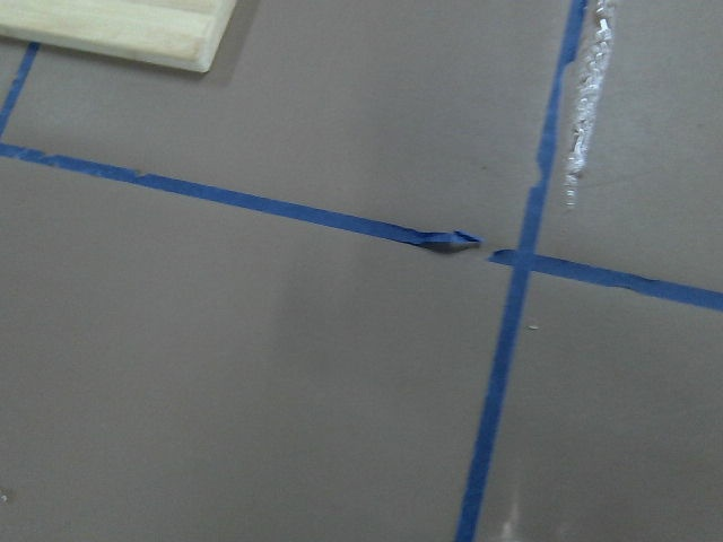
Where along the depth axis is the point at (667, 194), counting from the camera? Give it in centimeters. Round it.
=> Looks like 30 cm.
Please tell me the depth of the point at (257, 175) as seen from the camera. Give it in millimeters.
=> Maybe 348 mm.
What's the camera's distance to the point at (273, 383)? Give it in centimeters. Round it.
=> Approximately 31 cm.
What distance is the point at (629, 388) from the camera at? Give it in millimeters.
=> Looks like 278 mm.
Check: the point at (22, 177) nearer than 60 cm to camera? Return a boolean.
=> true
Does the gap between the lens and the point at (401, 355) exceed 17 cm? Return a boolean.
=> true
